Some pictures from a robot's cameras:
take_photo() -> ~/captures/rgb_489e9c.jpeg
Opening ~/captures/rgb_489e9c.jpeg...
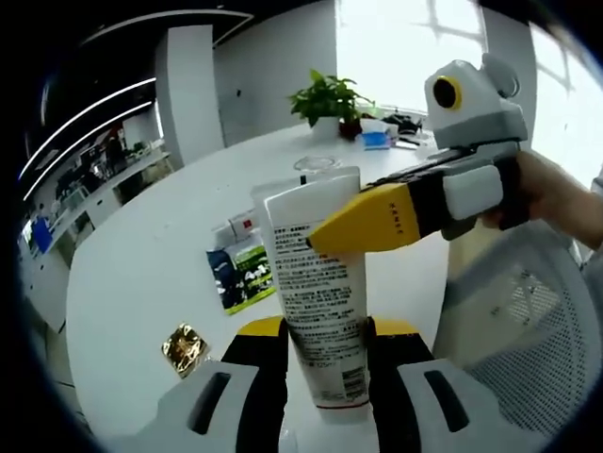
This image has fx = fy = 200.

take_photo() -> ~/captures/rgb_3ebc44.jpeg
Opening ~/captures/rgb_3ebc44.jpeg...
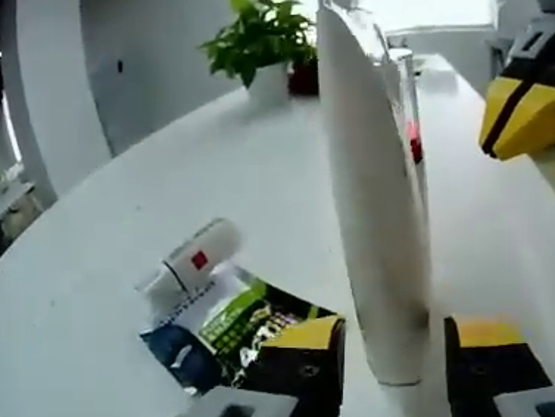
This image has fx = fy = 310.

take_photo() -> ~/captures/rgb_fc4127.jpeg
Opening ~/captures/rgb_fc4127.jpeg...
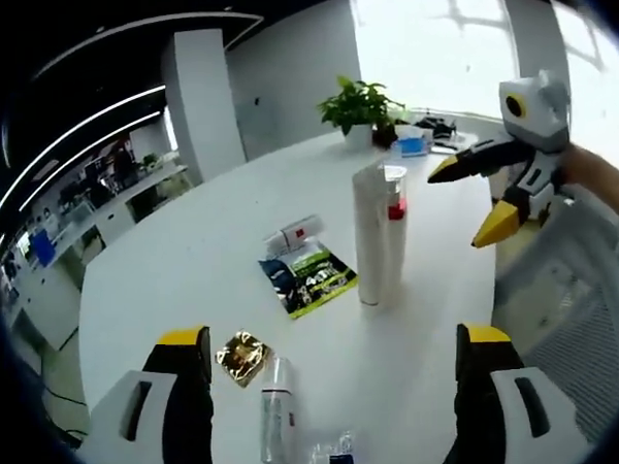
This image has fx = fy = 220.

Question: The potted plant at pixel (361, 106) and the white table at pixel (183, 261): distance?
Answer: 893 mm

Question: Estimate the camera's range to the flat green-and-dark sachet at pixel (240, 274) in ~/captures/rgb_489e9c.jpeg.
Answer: 280 mm

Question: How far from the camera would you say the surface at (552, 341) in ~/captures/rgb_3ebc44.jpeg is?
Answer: 123 mm

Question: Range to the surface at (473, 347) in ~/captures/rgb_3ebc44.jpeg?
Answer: 72 mm

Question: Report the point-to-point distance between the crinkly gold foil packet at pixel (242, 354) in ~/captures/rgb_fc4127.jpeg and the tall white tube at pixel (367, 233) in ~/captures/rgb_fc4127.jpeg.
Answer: 212 mm

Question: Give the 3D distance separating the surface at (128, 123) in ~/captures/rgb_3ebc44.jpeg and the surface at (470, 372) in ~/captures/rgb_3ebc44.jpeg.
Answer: 3430 mm

